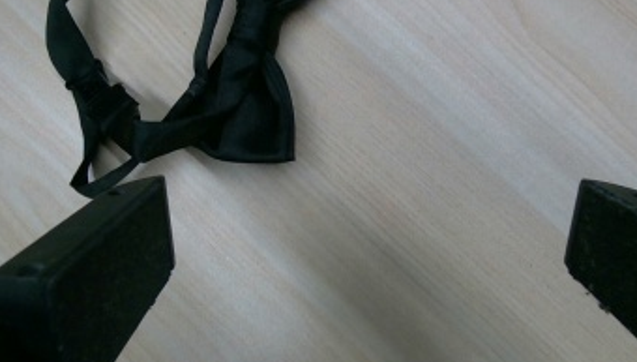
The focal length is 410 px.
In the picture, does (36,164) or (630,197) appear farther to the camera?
(36,164)

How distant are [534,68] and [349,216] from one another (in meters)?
0.090

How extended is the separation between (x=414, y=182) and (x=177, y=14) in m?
0.115

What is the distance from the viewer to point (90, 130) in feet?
0.510

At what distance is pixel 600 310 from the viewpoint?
144 mm

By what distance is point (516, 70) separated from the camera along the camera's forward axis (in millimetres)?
151

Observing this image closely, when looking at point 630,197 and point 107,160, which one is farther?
point 107,160

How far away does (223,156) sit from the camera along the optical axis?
0.147 metres

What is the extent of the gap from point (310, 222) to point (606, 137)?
11.5 centimetres

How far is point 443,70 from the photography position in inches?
6.02

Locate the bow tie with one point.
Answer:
(237, 81)

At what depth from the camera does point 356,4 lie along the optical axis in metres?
0.157

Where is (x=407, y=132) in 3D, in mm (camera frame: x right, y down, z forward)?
(34, -19, 153)

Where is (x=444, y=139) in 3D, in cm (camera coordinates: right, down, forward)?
(4.8, -1.6, 15.2)

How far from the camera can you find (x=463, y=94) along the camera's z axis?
5.97 inches

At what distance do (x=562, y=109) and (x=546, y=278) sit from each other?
0.063 metres

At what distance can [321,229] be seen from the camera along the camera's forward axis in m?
0.153
